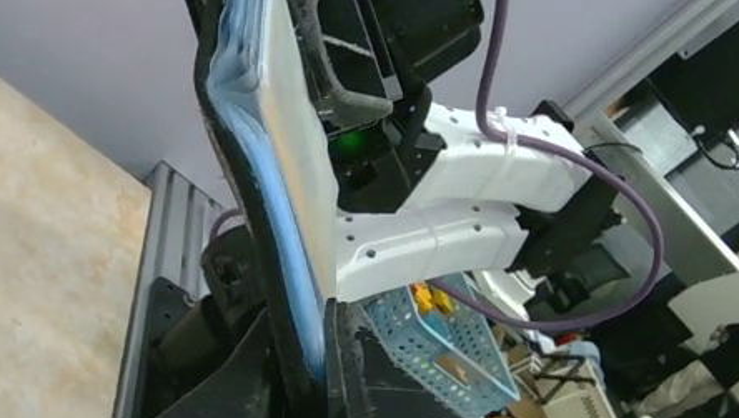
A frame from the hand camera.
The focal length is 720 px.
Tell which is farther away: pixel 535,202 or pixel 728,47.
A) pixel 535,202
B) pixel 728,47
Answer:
B
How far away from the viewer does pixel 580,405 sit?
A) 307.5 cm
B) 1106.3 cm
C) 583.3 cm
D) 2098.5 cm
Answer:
A
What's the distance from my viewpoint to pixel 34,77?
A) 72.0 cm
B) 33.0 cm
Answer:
A
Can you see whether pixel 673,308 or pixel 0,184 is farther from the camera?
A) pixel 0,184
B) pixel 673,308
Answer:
B
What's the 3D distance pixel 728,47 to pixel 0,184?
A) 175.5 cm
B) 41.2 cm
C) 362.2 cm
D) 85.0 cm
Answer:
D
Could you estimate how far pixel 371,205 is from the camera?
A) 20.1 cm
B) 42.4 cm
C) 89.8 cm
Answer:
B
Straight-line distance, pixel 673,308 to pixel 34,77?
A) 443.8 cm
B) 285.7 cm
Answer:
A
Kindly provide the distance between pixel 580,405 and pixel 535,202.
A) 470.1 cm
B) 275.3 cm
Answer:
B
